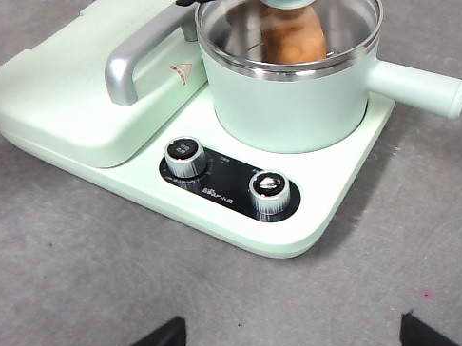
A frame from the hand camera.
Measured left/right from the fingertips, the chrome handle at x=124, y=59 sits 0.141 metres to the left.
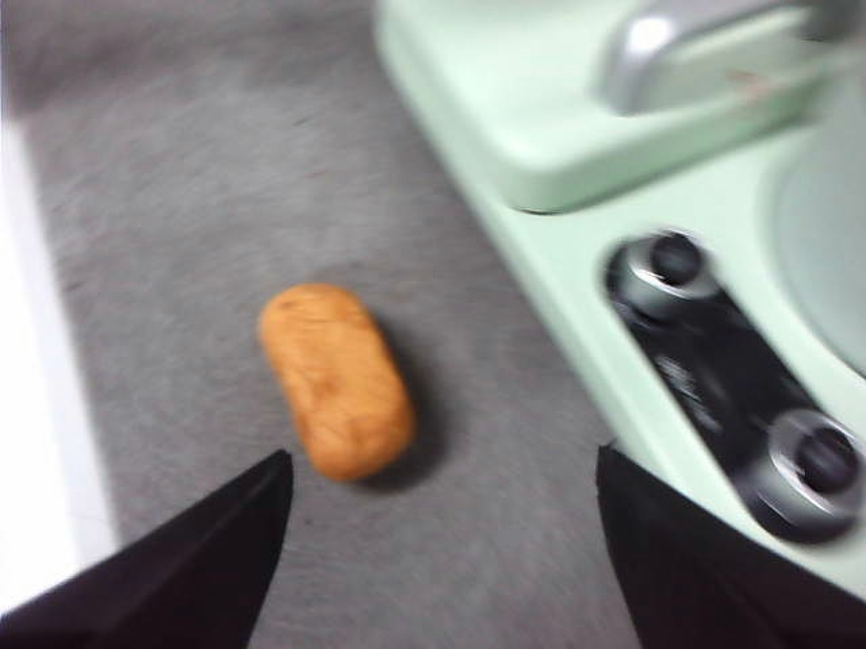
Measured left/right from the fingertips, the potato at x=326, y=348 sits 0.049 metres to the left.
